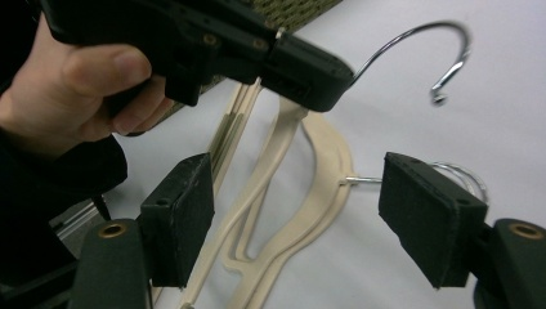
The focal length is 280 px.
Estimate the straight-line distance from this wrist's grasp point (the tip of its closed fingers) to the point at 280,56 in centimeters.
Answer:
5.2

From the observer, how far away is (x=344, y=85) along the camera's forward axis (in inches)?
5.14

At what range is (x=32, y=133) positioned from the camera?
0.16m

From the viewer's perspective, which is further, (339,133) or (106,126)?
(339,133)

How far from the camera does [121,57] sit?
0.366ft

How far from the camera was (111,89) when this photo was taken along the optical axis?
0.12m

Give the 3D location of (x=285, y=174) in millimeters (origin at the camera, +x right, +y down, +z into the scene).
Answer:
(10, 17, 230)

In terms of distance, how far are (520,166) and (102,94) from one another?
0.24m

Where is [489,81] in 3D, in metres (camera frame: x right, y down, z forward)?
(0.181, -0.060, 0.231)

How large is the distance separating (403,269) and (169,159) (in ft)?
0.76

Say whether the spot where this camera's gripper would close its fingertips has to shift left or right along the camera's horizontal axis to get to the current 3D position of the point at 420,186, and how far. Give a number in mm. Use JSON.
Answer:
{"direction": "right", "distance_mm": 33}

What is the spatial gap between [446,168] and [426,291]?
0.279 feet

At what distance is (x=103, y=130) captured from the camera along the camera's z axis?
0.17 m

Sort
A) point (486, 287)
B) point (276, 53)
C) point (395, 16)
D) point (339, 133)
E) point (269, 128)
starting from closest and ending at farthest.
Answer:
point (486, 287)
point (276, 53)
point (339, 133)
point (269, 128)
point (395, 16)

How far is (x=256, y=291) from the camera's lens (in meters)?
0.17

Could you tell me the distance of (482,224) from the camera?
0.07 m

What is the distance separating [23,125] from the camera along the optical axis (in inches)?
6.14

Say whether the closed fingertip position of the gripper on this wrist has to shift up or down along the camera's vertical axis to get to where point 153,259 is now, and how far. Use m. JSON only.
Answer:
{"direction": "down", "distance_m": 0.020}

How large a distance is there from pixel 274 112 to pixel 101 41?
0.19 metres

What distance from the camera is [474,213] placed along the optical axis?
66mm

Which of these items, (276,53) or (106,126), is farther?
(106,126)

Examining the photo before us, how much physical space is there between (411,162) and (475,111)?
17.0cm

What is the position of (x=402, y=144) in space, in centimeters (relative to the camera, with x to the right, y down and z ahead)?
(10.0, -0.7, 21.5)

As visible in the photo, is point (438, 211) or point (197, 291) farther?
point (197, 291)

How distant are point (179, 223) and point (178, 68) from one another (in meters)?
0.07

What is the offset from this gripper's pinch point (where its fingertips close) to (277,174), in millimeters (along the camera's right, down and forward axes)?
(-5, 10, 120)

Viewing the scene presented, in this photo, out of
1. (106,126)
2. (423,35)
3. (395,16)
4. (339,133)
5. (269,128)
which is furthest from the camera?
(395,16)
